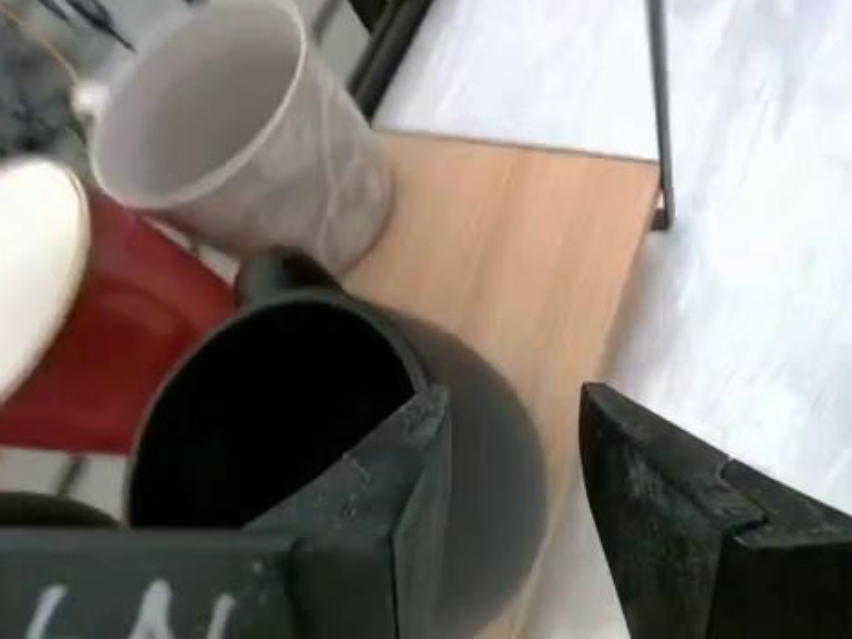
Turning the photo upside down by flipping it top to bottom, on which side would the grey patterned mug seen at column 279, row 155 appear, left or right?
left
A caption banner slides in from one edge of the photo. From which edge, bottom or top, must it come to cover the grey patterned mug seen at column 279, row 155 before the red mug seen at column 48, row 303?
top
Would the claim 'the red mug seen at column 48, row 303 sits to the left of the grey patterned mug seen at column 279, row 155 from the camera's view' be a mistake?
no
